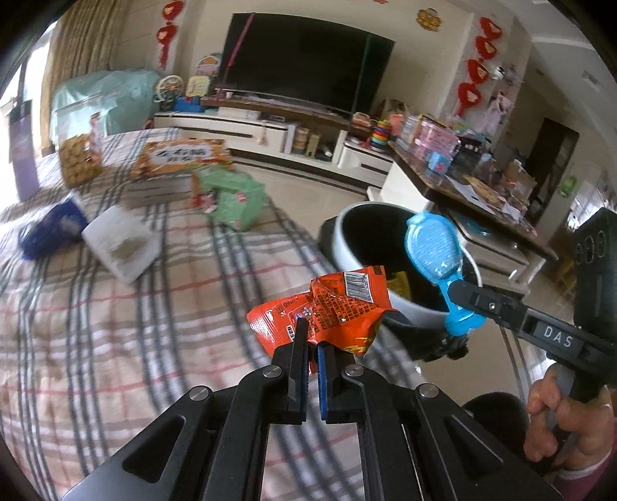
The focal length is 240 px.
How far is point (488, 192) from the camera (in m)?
0.958
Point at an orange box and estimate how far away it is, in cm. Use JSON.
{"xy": [181, 158], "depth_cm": 29.6}
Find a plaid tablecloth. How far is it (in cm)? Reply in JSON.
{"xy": [116, 308], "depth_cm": 13.9}
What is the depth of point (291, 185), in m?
1.480
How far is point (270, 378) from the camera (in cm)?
7.4
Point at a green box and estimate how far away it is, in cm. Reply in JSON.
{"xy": [231, 200], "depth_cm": 22.4}
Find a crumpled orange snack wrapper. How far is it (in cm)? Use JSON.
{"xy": [339, 305], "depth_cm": 11.3}
